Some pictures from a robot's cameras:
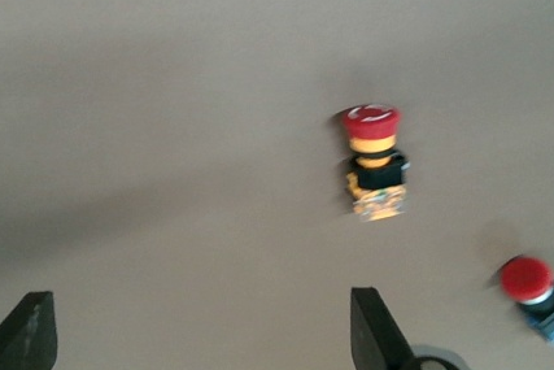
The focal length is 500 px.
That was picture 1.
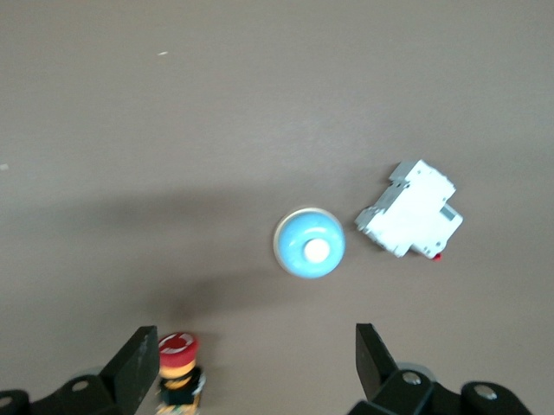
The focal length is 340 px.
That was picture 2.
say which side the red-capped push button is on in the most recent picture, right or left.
left

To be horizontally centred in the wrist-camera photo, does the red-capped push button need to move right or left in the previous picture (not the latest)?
left

